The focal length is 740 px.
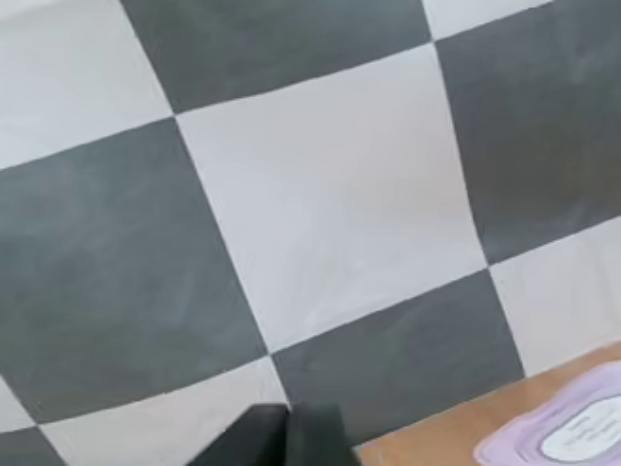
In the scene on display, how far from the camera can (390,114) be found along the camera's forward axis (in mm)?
466

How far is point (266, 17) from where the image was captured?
436 millimetres

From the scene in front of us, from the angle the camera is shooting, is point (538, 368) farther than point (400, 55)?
Yes

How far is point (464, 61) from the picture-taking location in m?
0.469

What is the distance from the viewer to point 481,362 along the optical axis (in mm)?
527

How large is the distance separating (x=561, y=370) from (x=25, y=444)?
0.372 metres

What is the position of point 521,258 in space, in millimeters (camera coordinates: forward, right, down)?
(519, 152, 18)

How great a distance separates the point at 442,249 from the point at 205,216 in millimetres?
160

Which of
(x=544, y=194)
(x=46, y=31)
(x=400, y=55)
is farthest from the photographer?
(x=544, y=194)

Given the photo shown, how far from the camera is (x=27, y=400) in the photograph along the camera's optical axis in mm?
454

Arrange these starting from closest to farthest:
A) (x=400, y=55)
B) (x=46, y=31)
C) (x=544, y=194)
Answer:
(x=46, y=31), (x=400, y=55), (x=544, y=194)

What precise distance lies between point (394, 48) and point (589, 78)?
14.1cm

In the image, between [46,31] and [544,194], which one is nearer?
[46,31]

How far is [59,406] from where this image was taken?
459 millimetres

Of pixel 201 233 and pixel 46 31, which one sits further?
pixel 201 233

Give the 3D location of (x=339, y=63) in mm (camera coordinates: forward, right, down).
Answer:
(452, 19, -100)

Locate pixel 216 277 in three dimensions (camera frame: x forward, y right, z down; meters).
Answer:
(0.470, -0.058, 0.029)

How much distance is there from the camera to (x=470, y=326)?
51.9 cm

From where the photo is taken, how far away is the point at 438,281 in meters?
0.508

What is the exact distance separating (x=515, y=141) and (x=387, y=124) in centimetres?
9.3

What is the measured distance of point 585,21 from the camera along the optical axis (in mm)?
483

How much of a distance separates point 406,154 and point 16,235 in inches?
9.30

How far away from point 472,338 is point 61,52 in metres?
0.319
